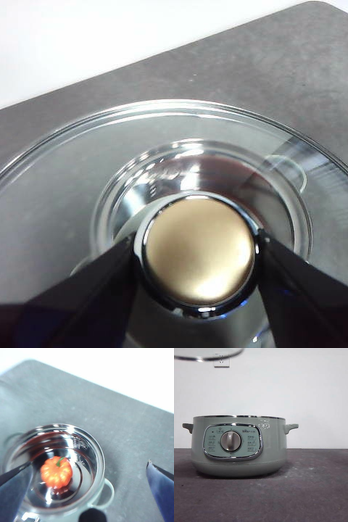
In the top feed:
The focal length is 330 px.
From the look of it, point 245,24 is 93 cm from the camera.
The camera is separated from point 102,325 by 8 cm.
Point 104,278 and point 201,292 are 3 cm apart.
The estimated depth of point 285,258 from the camera is 8 cm.
From the look of it, point 104,278 is 8 cm from the camera.
